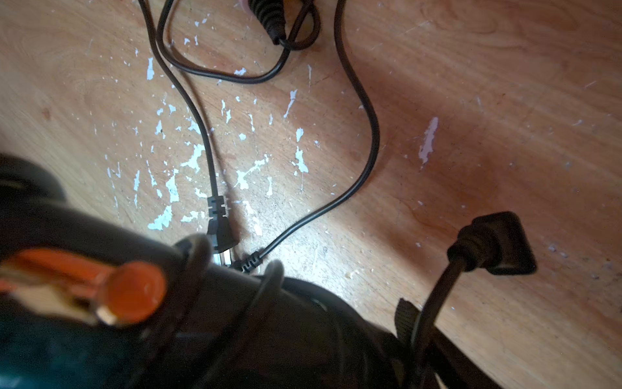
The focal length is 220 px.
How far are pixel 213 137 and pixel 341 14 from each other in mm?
137

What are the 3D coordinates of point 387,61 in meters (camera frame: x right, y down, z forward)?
(0.052, -0.085, 0.150)

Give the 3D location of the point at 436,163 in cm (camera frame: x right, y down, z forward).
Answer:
(8.3, -2.0, 14.8)

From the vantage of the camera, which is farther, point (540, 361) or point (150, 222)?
point (150, 222)

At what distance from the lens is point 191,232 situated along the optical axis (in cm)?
20.9

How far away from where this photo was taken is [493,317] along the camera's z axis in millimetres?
147

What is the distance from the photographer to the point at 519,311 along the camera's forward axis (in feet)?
0.468

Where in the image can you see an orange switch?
(134, 293)

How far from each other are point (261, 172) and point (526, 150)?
0.585 ft

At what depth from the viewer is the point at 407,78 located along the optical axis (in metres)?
0.148

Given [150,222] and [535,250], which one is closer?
[535,250]

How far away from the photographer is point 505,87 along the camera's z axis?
0.134 m

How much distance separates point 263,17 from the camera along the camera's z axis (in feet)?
0.474

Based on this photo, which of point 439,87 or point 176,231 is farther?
point 176,231

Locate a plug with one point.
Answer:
[495,242]

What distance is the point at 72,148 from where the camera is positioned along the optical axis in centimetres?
24.7

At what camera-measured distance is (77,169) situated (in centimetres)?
24.7

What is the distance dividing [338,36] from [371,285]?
170 millimetres
